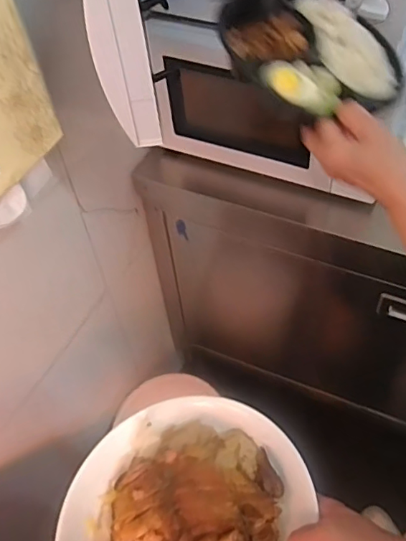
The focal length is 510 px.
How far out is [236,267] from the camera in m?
1.469

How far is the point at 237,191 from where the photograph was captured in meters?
1.037

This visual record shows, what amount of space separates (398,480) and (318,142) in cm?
127.3

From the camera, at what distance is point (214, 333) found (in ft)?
5.123

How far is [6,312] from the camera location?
2.887ft

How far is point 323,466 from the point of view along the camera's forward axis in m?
1.508

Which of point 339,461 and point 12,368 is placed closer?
point 12,368

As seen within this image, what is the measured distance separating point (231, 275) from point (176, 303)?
20.3 cm

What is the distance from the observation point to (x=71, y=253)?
94.2cm

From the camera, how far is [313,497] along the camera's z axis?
42.4cm

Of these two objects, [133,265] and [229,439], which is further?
[133,265]

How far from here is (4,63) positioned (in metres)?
0.545

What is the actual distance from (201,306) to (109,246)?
546 mm

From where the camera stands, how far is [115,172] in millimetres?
962

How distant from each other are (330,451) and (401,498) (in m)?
0.222

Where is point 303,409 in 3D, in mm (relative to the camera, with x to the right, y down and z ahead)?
(300, 402, 1532)

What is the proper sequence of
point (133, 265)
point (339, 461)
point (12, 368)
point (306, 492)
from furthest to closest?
1. point (339, 461)
2. point (133, 265)
3. point (12, 368)
4. point (306, 492)

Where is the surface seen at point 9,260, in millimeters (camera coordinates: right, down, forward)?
(-289, -20, 834)

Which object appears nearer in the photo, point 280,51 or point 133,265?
point 280,51

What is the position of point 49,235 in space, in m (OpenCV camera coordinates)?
(-0.245, -0.061, 0.877)

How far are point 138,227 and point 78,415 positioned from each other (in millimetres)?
415

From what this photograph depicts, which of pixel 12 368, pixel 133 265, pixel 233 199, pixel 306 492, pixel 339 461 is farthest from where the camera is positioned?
pixel 339 461

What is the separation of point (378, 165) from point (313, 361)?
1.145 m
